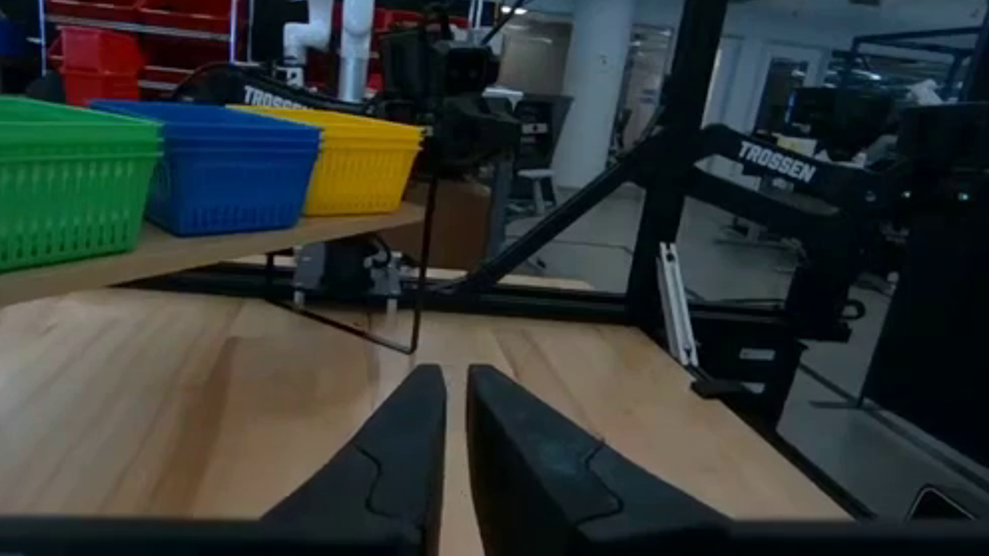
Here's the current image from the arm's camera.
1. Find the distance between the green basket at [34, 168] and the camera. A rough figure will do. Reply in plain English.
The distance between the camera and the green basket at [34, 168] comes out to 30cm.
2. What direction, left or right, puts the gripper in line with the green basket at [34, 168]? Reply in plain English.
To grasp the green basket at [34, 168], the jaws have to slide left.
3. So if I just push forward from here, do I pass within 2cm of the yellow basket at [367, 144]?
Nope.
